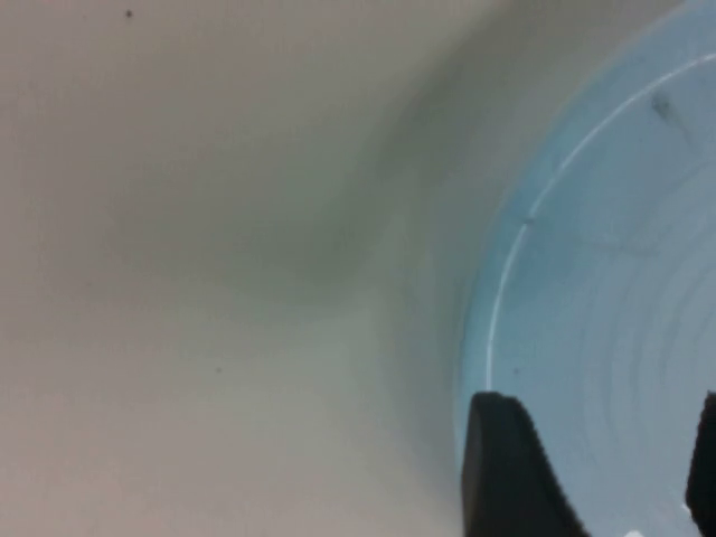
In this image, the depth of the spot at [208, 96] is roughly 15.7cm.
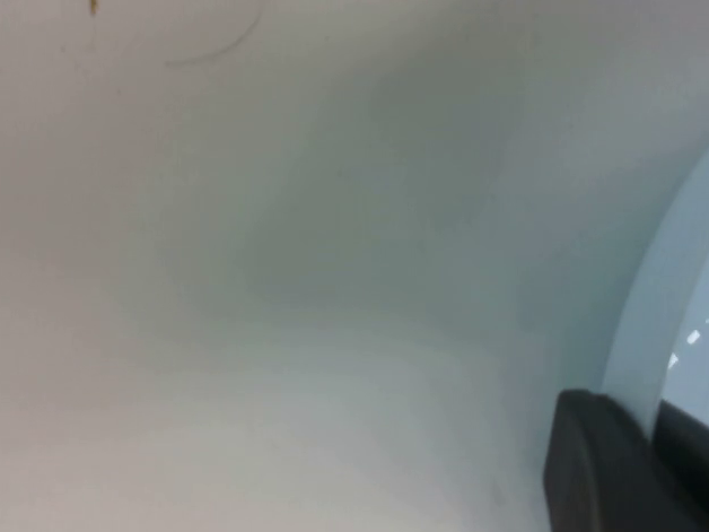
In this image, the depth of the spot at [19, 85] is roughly 12.3cm.
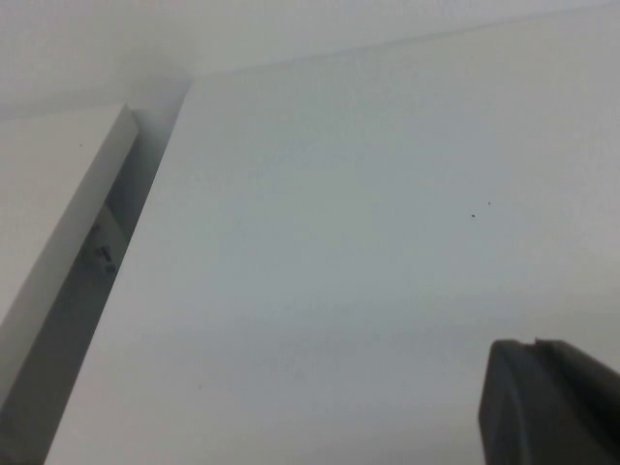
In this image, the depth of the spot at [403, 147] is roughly 43.1cm.
